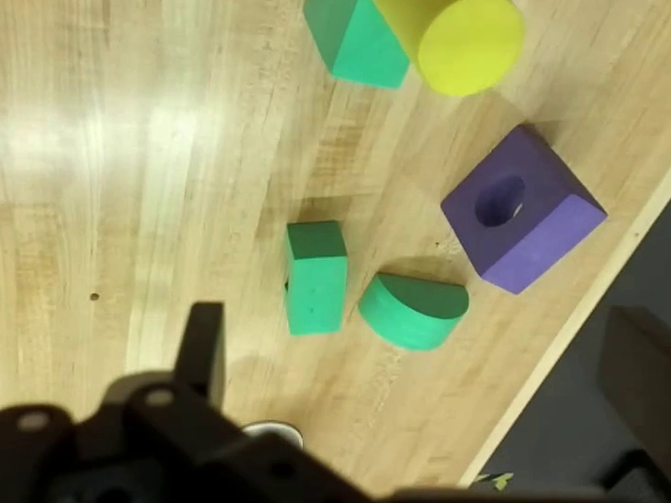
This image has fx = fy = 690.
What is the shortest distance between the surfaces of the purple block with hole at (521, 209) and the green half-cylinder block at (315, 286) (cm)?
7.2 cm.
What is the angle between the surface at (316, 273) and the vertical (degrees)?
88°.
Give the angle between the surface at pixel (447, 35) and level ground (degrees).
5°.
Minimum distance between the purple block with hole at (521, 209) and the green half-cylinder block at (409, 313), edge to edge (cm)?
6.2 cm.
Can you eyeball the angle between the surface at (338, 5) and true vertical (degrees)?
0°.
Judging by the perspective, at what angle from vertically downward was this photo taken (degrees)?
43°.
